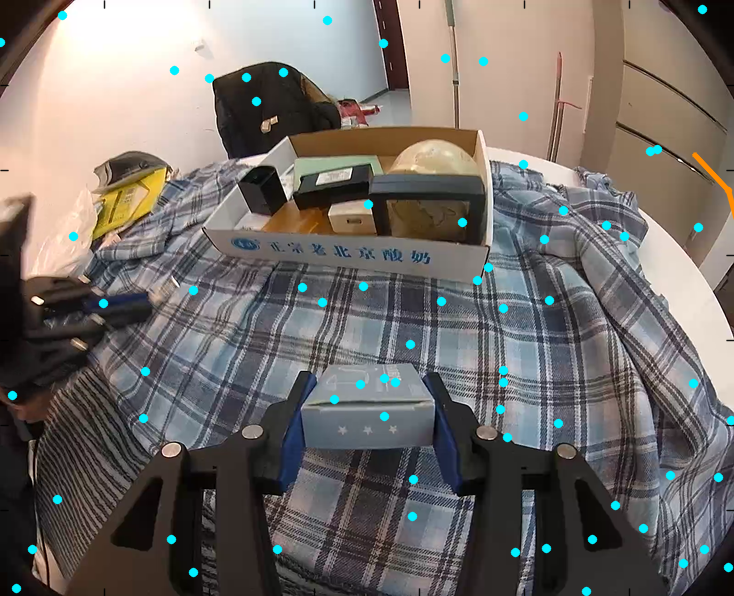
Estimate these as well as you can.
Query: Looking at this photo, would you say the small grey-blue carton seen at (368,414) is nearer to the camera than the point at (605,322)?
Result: yes
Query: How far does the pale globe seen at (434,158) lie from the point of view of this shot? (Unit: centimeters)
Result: 16.5
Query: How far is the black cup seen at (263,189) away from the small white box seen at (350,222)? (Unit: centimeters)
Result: 8.2
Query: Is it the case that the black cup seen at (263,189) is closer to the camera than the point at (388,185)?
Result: no
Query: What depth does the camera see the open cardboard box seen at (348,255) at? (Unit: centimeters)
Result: 19.7
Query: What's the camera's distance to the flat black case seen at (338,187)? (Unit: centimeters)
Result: 21.7
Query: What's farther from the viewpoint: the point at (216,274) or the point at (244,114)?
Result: point at (244,114)
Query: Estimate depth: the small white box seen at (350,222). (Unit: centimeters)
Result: 22.7
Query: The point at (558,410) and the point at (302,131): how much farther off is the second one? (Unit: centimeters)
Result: 102.8
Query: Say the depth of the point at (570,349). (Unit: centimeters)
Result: 14.7
